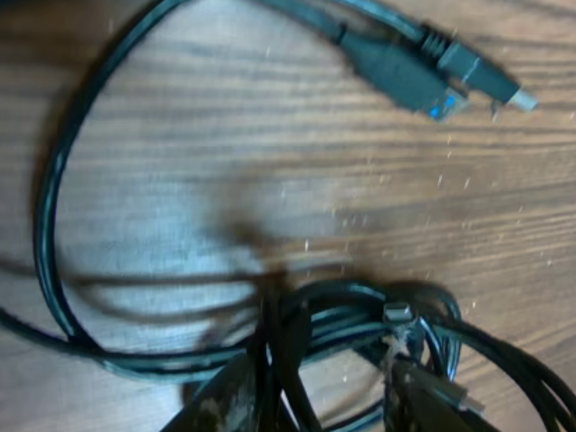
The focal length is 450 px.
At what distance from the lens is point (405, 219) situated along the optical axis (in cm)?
16.5

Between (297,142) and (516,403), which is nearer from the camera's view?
(297,142)

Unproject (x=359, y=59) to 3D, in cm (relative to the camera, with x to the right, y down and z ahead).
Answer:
(2.0, -4.3, 12.4)

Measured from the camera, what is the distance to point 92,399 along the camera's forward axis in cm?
16.4

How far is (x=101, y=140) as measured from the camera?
0.121 meters

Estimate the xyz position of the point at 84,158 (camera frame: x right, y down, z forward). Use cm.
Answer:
(-5.2, -1.5, 12.2)

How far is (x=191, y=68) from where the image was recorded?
4.66 inches

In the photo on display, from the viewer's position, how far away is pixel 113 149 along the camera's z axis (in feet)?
0.404

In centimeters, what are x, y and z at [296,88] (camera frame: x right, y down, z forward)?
(0.3, -3.6, 12.9)

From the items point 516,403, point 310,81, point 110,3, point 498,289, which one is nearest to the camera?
point 110,3

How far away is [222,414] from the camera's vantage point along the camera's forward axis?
0.069 m

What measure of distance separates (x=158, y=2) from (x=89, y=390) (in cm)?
12.8

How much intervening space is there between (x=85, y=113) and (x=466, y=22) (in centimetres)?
11.0

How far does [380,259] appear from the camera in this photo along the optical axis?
171 millimetres

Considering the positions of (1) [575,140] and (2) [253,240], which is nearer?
(2) [253,240]

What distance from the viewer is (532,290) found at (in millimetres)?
213

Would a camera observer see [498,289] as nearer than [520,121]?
No

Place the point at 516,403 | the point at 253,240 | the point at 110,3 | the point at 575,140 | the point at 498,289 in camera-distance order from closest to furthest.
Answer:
the point at 110,3
the point at 253,240
the point at 575,140
the point at 498,289
the point at 516,403

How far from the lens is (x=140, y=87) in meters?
0.117

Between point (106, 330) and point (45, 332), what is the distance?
1.7cm

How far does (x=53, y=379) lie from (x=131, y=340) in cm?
2.7

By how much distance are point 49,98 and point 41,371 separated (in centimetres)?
9.0

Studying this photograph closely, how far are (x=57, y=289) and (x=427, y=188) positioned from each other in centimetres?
12.3
